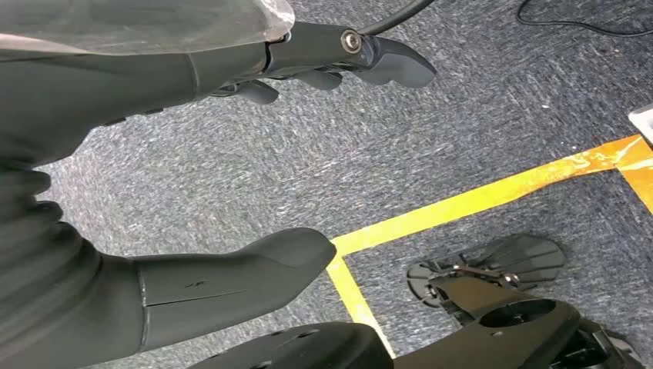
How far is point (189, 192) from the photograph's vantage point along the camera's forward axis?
0.63 meters

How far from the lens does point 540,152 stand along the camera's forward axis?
0.41 m

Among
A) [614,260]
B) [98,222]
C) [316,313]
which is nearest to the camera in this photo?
[614,260]

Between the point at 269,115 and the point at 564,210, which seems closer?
the point at 564,210

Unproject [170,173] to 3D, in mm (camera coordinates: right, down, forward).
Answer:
(-308, -17, 653)

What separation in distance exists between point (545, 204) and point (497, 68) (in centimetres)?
18.4

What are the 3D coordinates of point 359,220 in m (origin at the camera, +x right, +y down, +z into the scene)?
(0.050, 0.058, 0.503)

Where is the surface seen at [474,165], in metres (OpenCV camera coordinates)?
(0.196, -0.022, 0.440)

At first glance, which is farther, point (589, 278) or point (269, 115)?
point (269, 115)

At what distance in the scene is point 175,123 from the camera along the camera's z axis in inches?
25.37

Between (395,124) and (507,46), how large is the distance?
0.558 ft

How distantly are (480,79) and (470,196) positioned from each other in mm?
155

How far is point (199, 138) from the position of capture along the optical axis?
62.2 cm

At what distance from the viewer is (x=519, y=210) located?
421mm

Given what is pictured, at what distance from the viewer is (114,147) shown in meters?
0.72

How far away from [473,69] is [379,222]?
24.6cm

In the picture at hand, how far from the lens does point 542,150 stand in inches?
16.12

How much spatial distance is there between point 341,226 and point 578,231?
0.30 metres

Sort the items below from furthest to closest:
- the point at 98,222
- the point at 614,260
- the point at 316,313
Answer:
the point at 98,222
the point at 316,313
the point at 614,260

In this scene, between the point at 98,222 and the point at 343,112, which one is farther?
the point at 98,222

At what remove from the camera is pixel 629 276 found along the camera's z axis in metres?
0.38

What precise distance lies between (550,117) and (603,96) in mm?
56

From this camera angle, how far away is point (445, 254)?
17.95 inches
